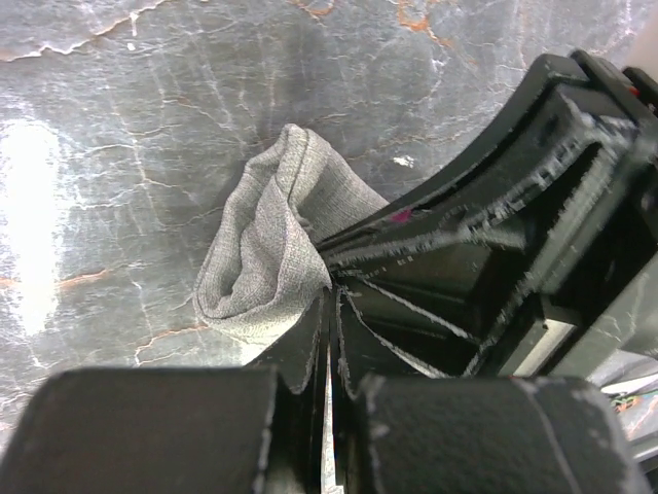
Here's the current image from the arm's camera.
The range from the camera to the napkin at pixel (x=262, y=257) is 15.4 cm.
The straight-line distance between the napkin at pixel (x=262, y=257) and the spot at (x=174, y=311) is 4.5 cm.
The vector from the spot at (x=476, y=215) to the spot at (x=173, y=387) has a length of 9.3 cm.
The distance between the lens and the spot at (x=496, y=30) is 19.8 cm.
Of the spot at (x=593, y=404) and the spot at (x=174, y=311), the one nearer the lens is the spot at (x=593, y=404).
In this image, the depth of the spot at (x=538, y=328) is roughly 10.8 cm.
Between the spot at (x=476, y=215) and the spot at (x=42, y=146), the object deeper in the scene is the spot at (x=42, y=146).
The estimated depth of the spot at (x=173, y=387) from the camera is 3.3 cm.
